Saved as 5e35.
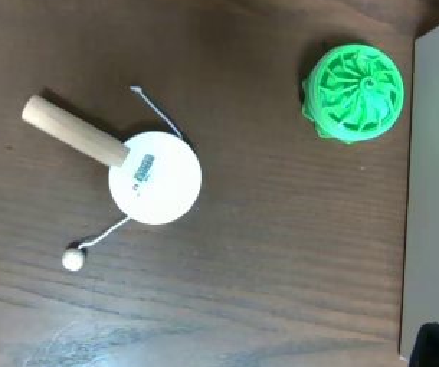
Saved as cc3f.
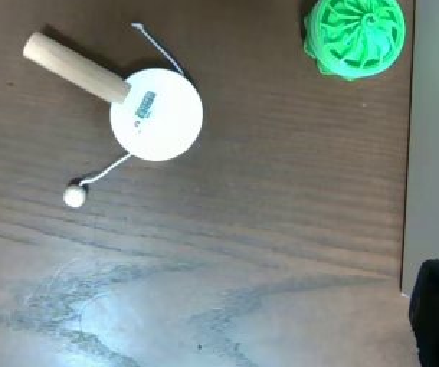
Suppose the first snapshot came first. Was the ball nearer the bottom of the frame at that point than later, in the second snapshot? Yes.
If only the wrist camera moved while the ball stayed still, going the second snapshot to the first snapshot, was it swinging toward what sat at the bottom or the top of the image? The top.
